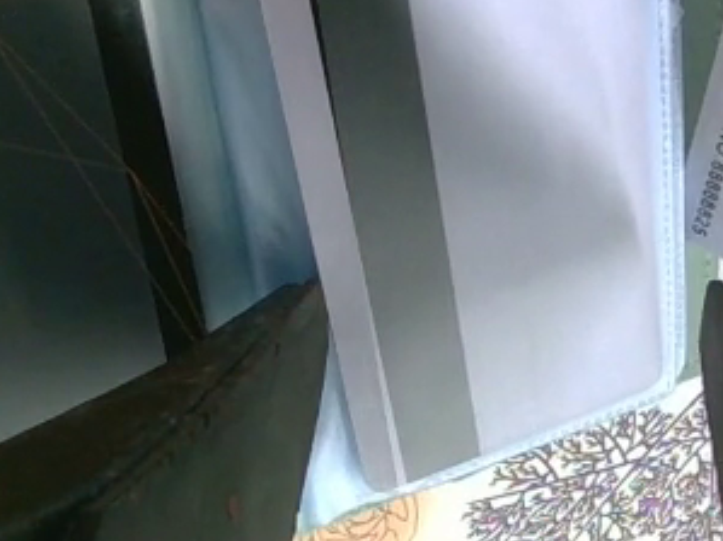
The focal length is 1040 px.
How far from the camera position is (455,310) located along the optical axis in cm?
16.2

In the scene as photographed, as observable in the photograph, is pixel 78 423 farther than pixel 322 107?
No

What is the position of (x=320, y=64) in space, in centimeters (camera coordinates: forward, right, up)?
(13.8, -0.5, 2.7)

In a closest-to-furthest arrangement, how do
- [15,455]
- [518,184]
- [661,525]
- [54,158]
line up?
1. [15,455]
2. [54,158]
3. [518,184]
4. [661,525]

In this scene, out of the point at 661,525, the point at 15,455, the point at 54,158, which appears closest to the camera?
the point at 15,455

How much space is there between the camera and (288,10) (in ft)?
0.440

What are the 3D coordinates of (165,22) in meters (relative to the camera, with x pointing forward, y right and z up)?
(0.134, -0.024, 0.031)

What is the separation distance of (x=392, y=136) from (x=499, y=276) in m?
0.031

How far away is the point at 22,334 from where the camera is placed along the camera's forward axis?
0.142m

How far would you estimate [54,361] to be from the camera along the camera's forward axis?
0.476ft

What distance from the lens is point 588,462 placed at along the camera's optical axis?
7.83 inches

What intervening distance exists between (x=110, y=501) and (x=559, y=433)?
120 millimetres

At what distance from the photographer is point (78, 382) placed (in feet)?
0.483

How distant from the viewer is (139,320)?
5.80 inches

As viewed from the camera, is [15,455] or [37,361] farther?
[37,361]

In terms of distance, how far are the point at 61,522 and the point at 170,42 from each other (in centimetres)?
7.8

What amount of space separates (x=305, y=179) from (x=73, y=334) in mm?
36

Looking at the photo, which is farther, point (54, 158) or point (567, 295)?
point (567, 295)

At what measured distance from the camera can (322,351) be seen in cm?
14.7

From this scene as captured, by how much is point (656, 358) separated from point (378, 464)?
2.17 inches

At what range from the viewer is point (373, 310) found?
15.6 cm

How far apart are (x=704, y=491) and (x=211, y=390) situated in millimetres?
145

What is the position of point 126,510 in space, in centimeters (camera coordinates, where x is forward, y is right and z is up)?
(8.1, -1.7, -1.7)
